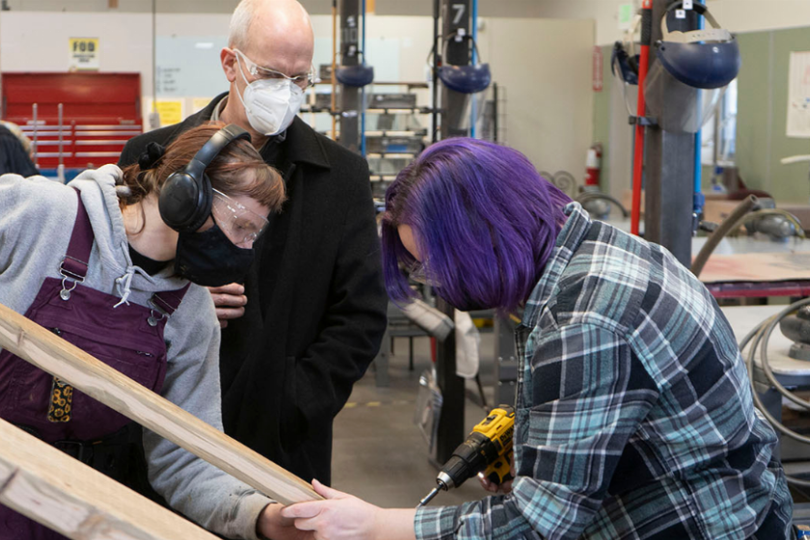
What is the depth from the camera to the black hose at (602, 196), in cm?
625.4
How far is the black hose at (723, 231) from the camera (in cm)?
339.5
